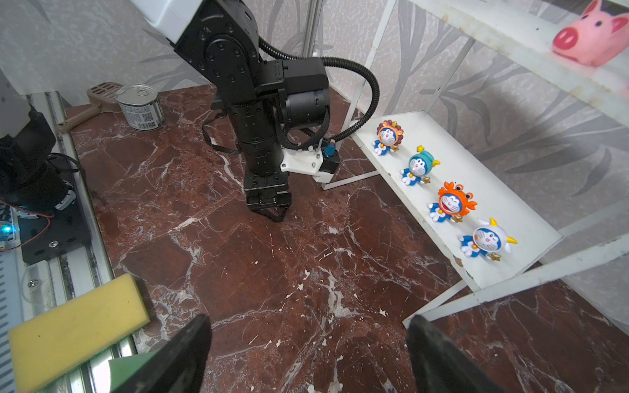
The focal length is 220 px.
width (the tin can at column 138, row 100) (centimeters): 7.6
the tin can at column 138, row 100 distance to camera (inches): 18.1
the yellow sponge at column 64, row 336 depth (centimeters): 25.5
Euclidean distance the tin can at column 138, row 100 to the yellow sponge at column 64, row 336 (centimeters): 40.3
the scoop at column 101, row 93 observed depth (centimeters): 50.9
